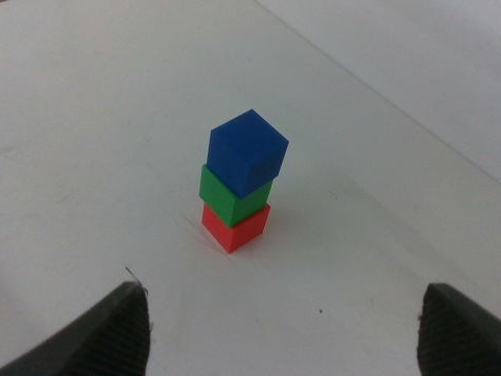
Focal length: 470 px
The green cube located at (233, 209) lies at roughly 17.5 inches from the camera.
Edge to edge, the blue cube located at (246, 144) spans 2.8 inches.
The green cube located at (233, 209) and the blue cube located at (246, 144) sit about 2.8 inches from each other.
